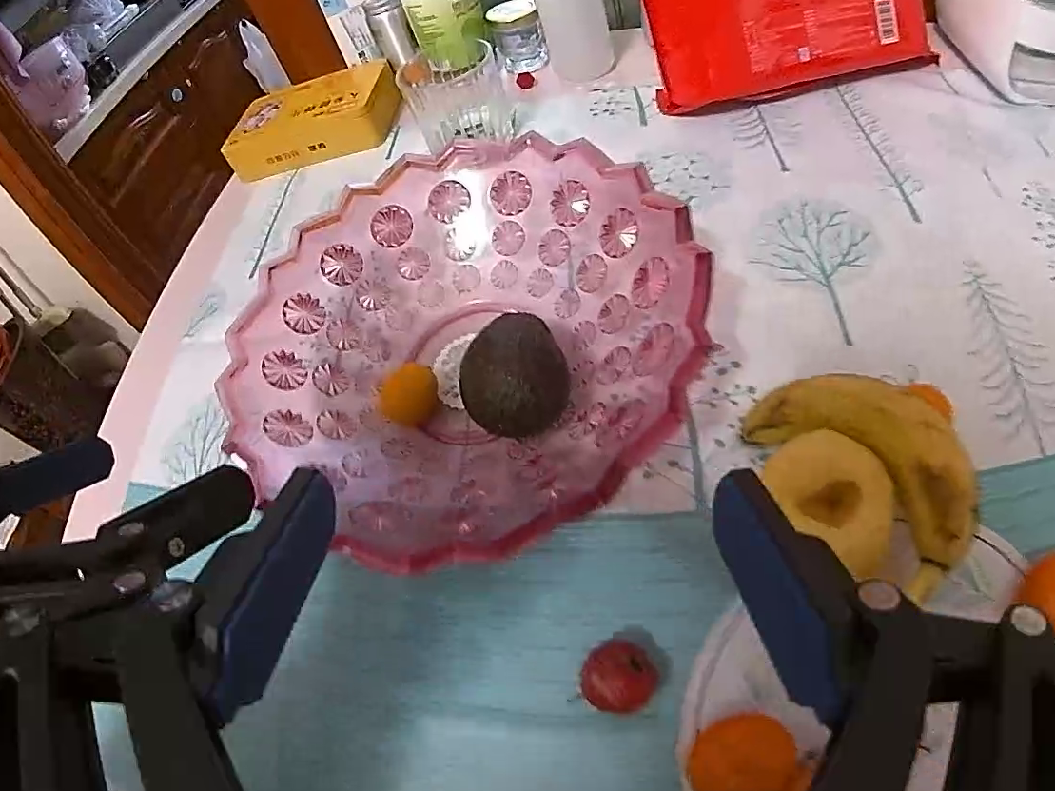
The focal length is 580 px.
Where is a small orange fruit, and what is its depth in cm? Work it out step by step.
Position in the image: (408, 394)
Edge pixels: (392, 421), (428, 369)
Size in the image = √((428 - 392)² + (421 - 369)²) = 63 px
Actual size ≈ 3.7 cm
Depth = focal length × actual size / size in the image = 580 × 3.7 / 63 = 34.1 cm
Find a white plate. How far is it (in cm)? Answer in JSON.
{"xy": [722, 673], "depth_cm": 21.7}
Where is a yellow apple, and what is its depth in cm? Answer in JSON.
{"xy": [831, 502], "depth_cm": 20.4}
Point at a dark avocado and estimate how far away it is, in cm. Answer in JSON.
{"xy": [515, 375], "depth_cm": 27.7}
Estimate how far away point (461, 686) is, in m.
0.240
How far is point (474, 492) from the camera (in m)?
0.274
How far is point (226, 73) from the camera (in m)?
1.464
